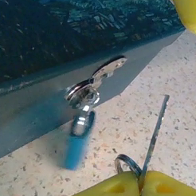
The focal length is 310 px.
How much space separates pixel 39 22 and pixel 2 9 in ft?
0.044

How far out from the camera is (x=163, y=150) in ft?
0.742

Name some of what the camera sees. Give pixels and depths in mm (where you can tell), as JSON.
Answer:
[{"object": "key", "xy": [158, 126]}, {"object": "padlock", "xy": [78, 139], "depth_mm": 173}, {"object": "tin", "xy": [2, 5], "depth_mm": 113}]

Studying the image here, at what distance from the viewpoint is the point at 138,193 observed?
0.257ft

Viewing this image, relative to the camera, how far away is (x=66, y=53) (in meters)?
0.116

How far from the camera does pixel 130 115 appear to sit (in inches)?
9.10

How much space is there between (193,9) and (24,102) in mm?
64

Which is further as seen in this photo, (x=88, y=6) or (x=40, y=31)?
(x=88, y=6)

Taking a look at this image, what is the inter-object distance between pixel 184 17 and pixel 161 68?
0.206 m

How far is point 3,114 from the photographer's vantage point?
0.355ft

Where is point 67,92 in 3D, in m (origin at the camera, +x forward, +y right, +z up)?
(0.136, -0.013, 0.002)

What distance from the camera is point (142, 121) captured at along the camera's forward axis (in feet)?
0.767

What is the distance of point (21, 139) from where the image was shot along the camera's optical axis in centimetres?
15.4

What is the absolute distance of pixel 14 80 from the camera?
97 millimetres

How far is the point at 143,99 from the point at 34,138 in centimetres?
10.7

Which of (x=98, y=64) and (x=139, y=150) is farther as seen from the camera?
(x=139, y=150)

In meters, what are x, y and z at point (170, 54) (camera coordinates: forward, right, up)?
(0.319, 0.076, 0.046)

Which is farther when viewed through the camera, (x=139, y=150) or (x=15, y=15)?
(x=139, y=150)
